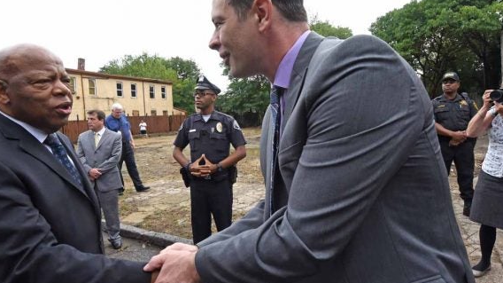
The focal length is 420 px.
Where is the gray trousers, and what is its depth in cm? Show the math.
Location: (110, 211)
Edges: (105, 191), (116, 239)
Size in pixels = √((116 - 105)² + (239 - 191)²) = 49 px
True size ≈ 57.5 cm
Distance from the camera = focal length × true size / size in pixels = 420 × 57.5 / 49 = 492.9 cm
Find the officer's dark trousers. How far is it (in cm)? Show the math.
Location: (210, 205)
Edges: (197, 243), (216, 181)
Size in pixels = √((216 - 197)² + (243 - 181)²) = 65 px
True size ≈ 67.9 cm
Distance from the camera = focal length × true size / size in pixels = 420 × 67.9 / 65 = 438.7 cm
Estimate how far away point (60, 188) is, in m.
2.024
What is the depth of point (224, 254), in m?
1.653
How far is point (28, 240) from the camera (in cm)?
182.0
